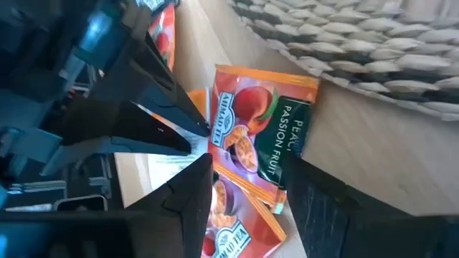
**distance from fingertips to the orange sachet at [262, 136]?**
0.7 in.

